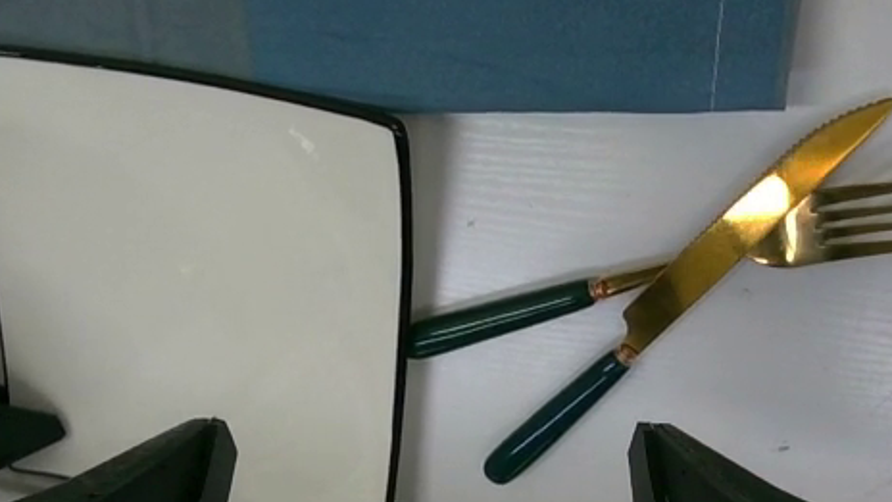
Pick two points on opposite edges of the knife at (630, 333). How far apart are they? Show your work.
Real size ≈ 19.4 cm
Edge pixels: (485, 474), (868, 104)
Size in pixels = √((868 - 485)² + (474 - 104)²) = 533 px
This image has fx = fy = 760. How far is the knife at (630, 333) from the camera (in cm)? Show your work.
Distance from the camera = focal length × real size / size in pixels = 760 × 19.4 / 533 = 27.7 cm
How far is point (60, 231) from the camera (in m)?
0.354
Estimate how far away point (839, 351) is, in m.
0.253
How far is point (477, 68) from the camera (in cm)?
24.6
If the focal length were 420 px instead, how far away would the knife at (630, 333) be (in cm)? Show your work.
Distance from the camera = focal length × real size / size in pixels = 420 × 19.4 / 533 = 15.3 cm
